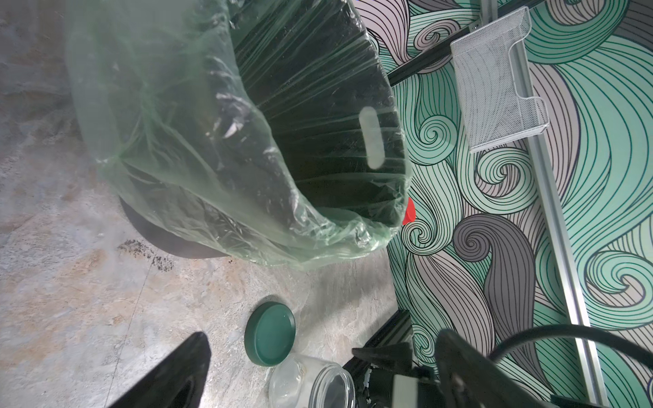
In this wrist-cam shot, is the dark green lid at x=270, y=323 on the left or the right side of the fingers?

Left

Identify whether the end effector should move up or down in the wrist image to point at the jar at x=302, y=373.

Down

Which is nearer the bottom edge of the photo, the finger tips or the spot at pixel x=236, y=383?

The spot at pixel x=236, y=383

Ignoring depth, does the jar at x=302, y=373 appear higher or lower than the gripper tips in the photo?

Lower

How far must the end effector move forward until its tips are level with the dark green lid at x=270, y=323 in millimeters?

Around 171 mm

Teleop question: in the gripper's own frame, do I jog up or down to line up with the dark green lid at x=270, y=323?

Down

